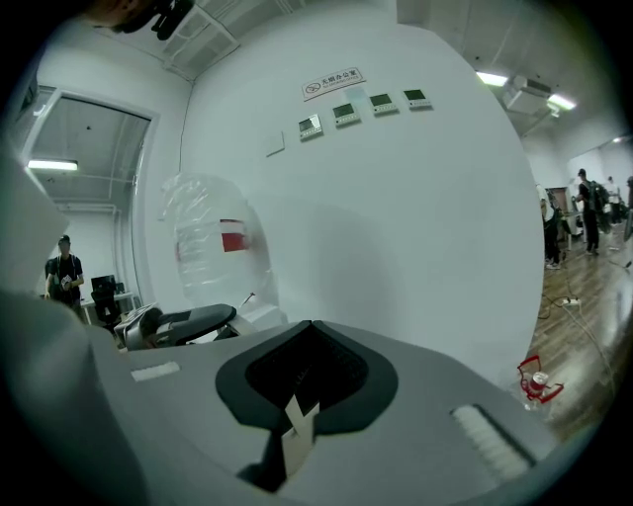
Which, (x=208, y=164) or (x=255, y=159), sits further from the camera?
(x=208, y=164)

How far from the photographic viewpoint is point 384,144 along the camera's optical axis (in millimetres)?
361

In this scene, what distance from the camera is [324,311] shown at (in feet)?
1.56

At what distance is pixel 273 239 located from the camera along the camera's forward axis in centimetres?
52.3

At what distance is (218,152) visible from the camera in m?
0.61

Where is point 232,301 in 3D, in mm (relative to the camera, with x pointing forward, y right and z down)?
(413, -259, 160)

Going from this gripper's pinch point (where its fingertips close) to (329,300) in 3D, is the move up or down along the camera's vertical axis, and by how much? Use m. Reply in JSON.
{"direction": "down", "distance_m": 0.111}

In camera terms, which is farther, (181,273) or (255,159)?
(255,159)

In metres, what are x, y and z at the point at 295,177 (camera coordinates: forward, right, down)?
(0.475, -0.073, -0.246)

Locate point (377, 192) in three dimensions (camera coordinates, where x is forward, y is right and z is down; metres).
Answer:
(0.386, 0.168, -0.161)

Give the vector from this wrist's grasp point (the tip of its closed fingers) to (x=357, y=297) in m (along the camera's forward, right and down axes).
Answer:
(0.326, 0.130, 0.093)

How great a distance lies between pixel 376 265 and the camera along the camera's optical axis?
0.41m

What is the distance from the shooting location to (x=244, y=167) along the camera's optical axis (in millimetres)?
549

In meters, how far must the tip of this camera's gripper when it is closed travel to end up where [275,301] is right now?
0.48

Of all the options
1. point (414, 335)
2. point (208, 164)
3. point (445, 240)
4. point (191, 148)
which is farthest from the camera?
point (191, 148)

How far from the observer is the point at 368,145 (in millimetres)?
379

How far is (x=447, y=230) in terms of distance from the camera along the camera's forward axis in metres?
0.32

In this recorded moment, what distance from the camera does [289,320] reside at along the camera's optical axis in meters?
0.53

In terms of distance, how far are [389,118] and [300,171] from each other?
13.13 inches

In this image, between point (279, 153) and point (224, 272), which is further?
point (279, 153)

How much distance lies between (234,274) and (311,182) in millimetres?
371

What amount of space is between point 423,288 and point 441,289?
53 mm

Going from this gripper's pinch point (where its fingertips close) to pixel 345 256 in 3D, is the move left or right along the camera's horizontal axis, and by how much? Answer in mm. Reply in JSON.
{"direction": "right", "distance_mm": 92}

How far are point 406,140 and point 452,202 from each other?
215 mm

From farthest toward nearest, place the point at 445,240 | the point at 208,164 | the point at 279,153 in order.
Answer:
the point at 208,164
the point at 279,153
the point at 445,240

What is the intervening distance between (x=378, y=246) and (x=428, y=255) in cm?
14.1

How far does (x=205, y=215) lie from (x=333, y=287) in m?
0.44
